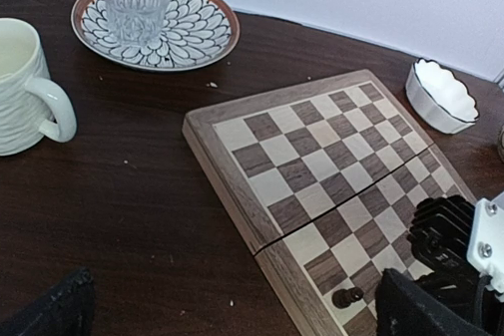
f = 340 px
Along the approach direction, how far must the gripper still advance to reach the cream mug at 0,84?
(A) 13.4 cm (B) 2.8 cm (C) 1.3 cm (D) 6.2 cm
A
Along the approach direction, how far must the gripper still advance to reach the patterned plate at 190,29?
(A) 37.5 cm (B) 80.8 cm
A
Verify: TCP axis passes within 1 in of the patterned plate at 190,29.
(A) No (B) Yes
A
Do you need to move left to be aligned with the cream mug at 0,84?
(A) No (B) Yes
B
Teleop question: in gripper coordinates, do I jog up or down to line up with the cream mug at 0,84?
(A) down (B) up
B
